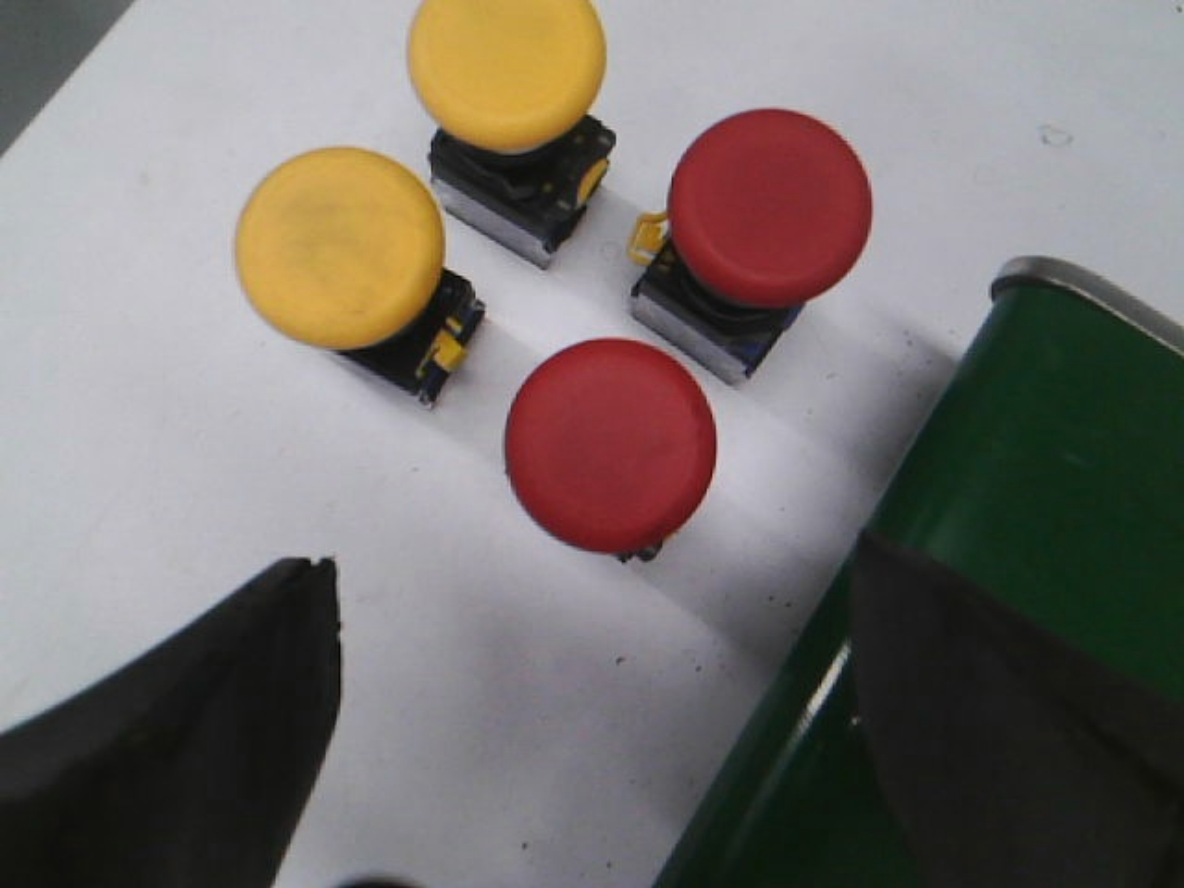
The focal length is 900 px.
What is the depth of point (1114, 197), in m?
0.25
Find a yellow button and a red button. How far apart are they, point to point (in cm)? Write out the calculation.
Yellow button: at (339, 245), depth ≈ 16.6 cm
Red button: at (611, 426), depth ≈ 16.1 cm
Difference in the image plane ≈ 5.9 cm
Depth difference = 16.6 - 16.1 = 0.5 cm
Total distance = √(difference in the image plane² + depth difference²) = √(5.9² + 0.5²) = 5.9 cm
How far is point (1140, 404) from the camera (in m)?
0.17
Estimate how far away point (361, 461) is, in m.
0.23
